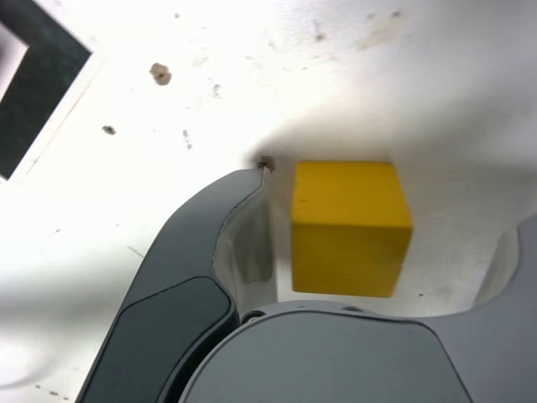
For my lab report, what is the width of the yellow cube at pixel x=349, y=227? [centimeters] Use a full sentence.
Width-wise, the yellow cube at pixel x=349, y=227 comes in at 3.9 centimetres.
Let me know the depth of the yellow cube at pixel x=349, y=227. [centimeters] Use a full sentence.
The camera's distance to the yellow cube at pixel x=349, y=227 comes out to 10.8 centimetres.
